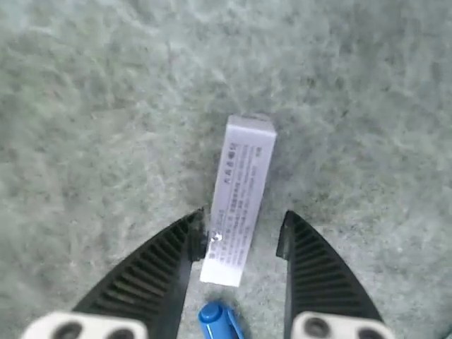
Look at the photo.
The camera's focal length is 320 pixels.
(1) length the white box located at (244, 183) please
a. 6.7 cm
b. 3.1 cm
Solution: a.
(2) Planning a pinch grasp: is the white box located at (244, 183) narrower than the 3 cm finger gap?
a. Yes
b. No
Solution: a.
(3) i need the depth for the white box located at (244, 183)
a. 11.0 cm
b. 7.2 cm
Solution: a.
